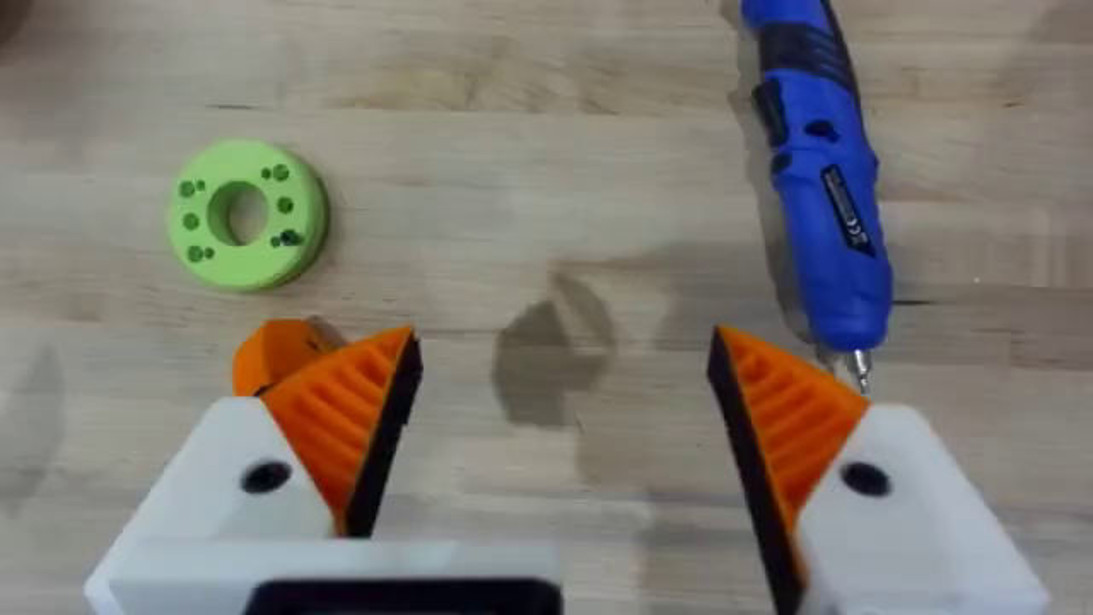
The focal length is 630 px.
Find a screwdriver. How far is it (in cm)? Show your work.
Position in the image: (820, 171)
Opposite edges: (773, 185), (876, 162)
Span in the image = √((876 - 773)² + (185 - 162)²) = 106 px
Actual span ≈ 5.2 cm
Distance from the camera = focal length · actual span / span in the image = 630 · 5.2 / 106 = 30.9 cm
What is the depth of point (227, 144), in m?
0.37
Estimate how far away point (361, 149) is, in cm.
38.1
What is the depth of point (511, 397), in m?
0.37
